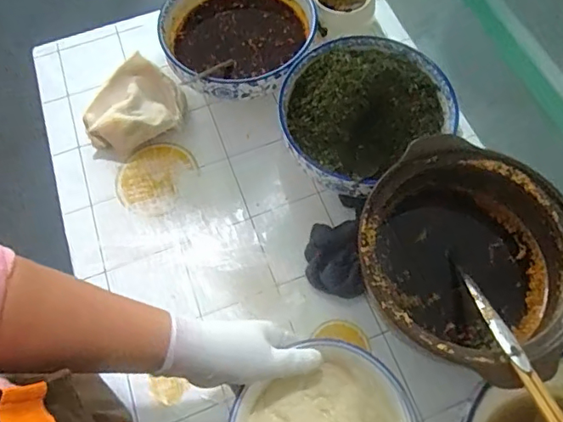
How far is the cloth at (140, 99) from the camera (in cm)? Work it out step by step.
Edges: (163, 71), (97, 149)
Real size ≈ 15.5 cm
Apparent size = √((163 − 97)² + (149 − 71)²) = 102 px
Focal length ≈ 520 px
Depth = focal length × real size ÷ apparent size = 520 × 15.5 ÷ 102 = 79.0 cm
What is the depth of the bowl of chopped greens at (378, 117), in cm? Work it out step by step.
Edges: (295, 158), (433, 62)
Real size ≈ 23.6 cm
Apparent size = √((433 − 295)² + (158 − 62)²) = 168 px
Depth = focal length × real size ÷ apparent size = 520 × 23.6 ÷ 168 = 73.0 cm
